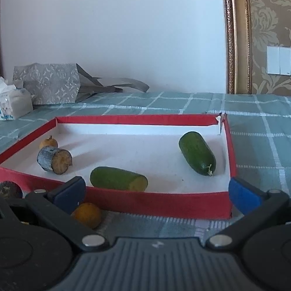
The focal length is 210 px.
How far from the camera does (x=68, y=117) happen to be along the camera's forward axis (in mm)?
407

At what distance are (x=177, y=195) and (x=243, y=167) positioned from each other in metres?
0.13

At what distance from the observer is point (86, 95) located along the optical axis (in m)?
0.64

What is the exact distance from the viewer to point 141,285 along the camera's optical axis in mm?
43

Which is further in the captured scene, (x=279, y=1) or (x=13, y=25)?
(x=13, y=25)

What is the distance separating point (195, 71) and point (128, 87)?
0.843 ft

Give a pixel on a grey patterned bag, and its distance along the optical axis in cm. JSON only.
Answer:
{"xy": [47, 83], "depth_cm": 61.1}

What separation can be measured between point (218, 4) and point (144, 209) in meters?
0.73

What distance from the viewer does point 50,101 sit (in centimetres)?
61.6

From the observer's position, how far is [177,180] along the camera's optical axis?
0.25 metres

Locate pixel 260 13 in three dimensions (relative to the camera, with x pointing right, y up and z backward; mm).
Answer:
(354, 402, -509)

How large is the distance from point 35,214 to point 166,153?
24.4 cm

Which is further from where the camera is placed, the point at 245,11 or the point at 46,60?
the point at 46,60

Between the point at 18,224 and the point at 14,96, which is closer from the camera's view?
the point at 18,224

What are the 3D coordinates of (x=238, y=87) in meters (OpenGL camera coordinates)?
(0.296, 0.183, -0.631)

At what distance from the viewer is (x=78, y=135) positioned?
1.297ft

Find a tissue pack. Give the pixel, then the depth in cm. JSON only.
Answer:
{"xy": [7, 105], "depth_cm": 52.3}

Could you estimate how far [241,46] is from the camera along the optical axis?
573mm

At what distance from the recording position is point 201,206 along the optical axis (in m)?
0.18
